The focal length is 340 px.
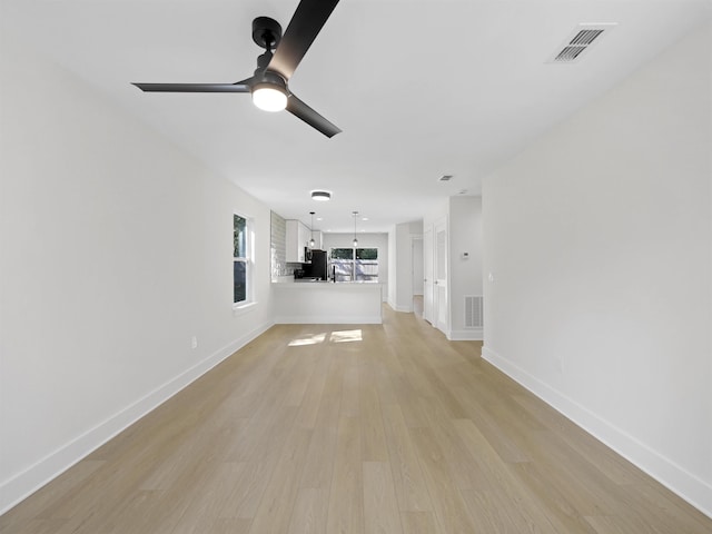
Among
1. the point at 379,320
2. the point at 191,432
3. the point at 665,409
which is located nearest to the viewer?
the point at 665,409

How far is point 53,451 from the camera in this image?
77.1 inches

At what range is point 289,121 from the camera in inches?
108

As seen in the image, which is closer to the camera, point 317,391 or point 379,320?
point 317,391

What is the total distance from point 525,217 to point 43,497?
13.7ft

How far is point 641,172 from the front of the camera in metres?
2.06

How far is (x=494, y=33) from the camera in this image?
5.67 feet

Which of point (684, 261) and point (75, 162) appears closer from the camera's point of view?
point (684, 261)

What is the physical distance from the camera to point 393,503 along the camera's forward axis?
1.73m

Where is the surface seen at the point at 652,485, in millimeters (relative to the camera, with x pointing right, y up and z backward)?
(1653, -1219, -1870)

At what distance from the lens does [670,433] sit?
6.15ft

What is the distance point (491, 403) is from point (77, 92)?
12.7 feet

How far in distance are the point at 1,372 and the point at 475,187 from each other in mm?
5148

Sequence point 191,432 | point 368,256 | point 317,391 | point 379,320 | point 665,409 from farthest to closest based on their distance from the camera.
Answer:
point 368,256 > point 379,320 > point 317,391 > point 191,432 > point 665,409

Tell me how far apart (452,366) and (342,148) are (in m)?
2.85

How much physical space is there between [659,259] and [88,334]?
3572 mm

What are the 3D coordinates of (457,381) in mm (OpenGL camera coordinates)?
(1091, -1222, -3594)

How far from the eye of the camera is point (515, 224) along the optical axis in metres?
3.67

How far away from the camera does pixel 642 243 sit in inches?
80.7

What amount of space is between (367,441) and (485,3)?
2.61m

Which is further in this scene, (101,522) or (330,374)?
(330,374)

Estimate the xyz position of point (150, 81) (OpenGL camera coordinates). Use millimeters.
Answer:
(-1321, 1192, -2158)

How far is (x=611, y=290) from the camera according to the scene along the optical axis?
7.55ft
